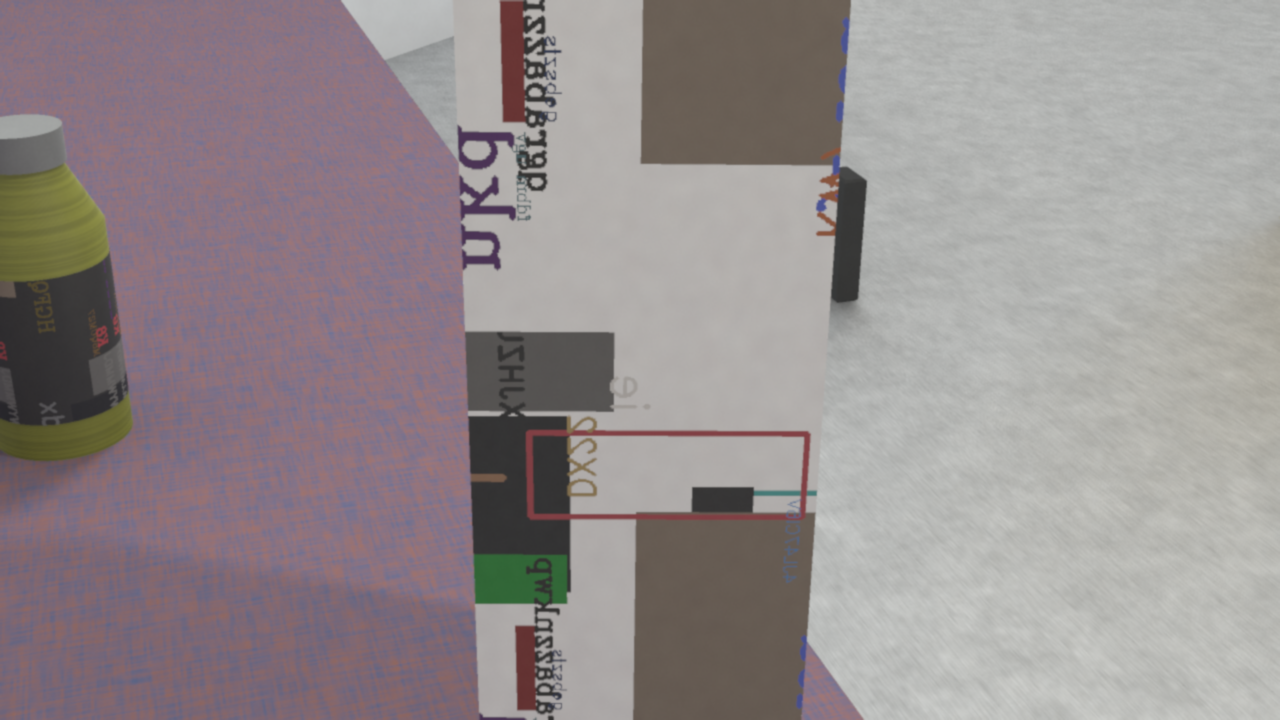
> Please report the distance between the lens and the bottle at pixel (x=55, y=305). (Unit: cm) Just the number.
56.4
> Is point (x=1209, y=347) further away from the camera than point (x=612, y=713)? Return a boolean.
true
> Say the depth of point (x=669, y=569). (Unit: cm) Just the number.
25.7
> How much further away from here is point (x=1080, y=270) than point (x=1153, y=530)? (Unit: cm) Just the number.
79.5
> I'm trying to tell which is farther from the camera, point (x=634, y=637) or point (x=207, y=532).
point (x=207, y=532)
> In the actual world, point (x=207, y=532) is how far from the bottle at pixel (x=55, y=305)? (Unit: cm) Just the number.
10.1
